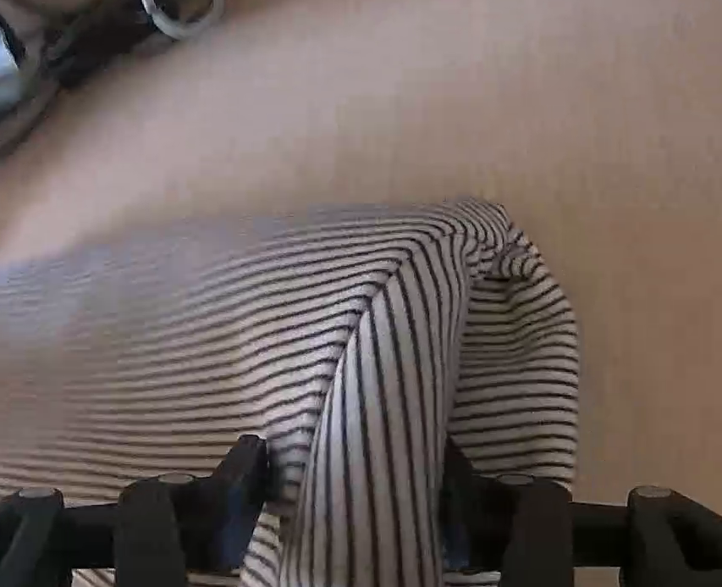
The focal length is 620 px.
Q1. I want to know how far the spot at (557, 31) is from the camera. I need it in cm. Just the number.
A1. 27

Q2. Could you check if the spot at (81, 79) is closer to the camera than 100 centimetres?
A2. yes

Q3. depth of the spot at (278, 168)
I need it in cm. Just the number.
A3. 28

Q4. If I'm looking through this camera, how far away is the spot at (606, 443) in cm? Just the number.
A4. 16

Q5. What depth would a depth sensor at the camera report for the spot at (117, 206) in cm? Just the number.
A5. 33

